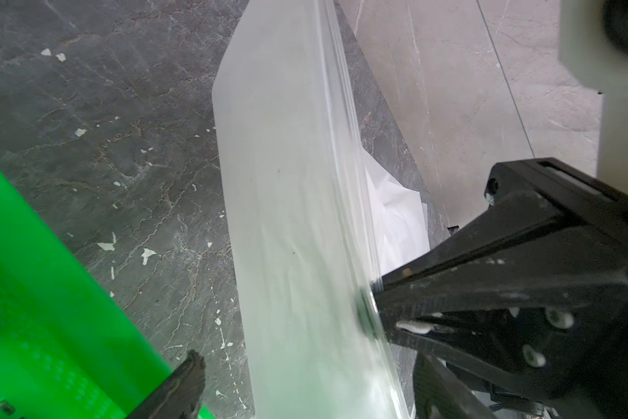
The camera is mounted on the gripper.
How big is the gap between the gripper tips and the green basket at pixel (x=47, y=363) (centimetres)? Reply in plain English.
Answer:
Approximately 13.5 cm.
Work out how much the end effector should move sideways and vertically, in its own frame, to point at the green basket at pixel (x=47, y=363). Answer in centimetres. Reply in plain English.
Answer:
Move 13.0 cm to the left and 2.9 cm down.
